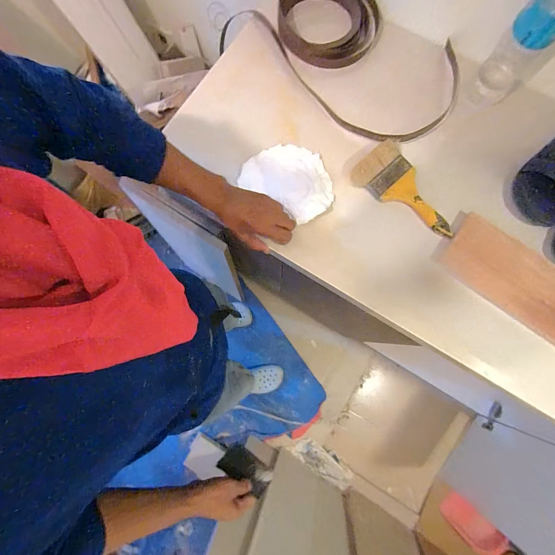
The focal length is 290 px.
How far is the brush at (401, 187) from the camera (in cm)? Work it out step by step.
Edge pixels: (351, 171), (452, 235)
Physical size across the line of sight ≈ 23.7 cm
Size in the image = √((452 - 351)² + (235 - 171)²) = 120 px
Distance from the camera = focal length · physical size / size in the image = 290 · 23.7 / 120 = 57.3 cm
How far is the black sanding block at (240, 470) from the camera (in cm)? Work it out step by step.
Edge pixels: (224, 451), (269, 483)
Physical size across the line of sight ≈ 11.8 cm
Size in the image = √((269 - 224)² + (483 - 451)²) = 55 px
Distance from the camera = focal length · physical size / size in the image = 290 · 11.8 / 55 = 62.2 cm
